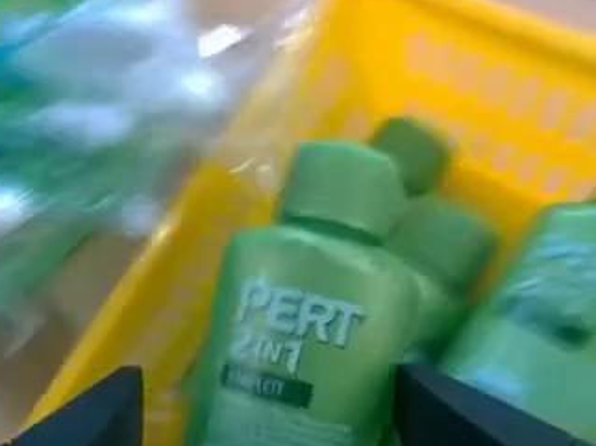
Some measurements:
- Along the direction of approach, how far does the yellow basket @ (489, 87) lie ahead of the tips in cm? Return JSON.
- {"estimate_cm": 4.5}
- Please tell me how far I should go up or down in the tool frame to center on the yellow basket @ (489, 87). I need it in cm. Return JSON. Use signs: + is down.
- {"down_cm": -5.0}
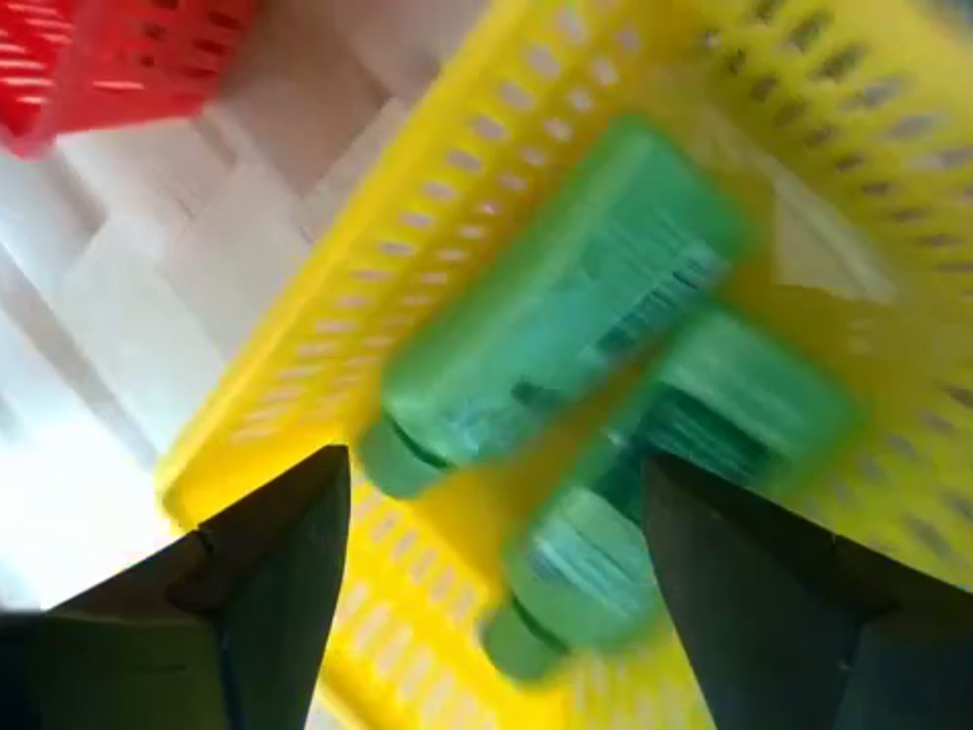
- Along the direction of approach, how far does the yellow basket @ (933, 439) lie ahead of the tips in cm? Return JSON.
- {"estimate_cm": 2.0}
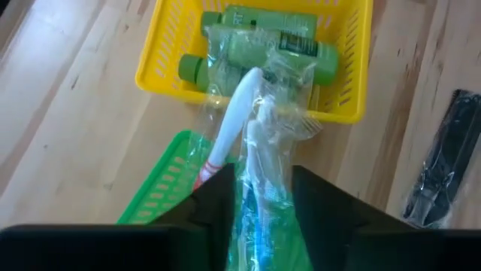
- Along the direction of approach, how far does the yellow basket @ (169, 71) lie ahead of the tips in cm? Return JSON.
- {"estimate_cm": 10.1}
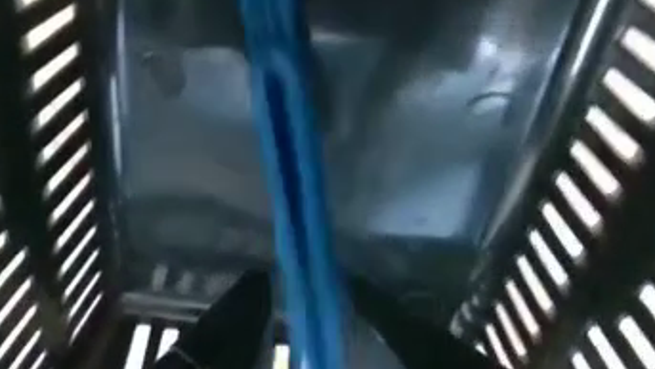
- Along the direction of approach, how far does the blue razor @ (274, 144) lie ahead of the tips in cm? Return JSON.
- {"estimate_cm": 0.8}
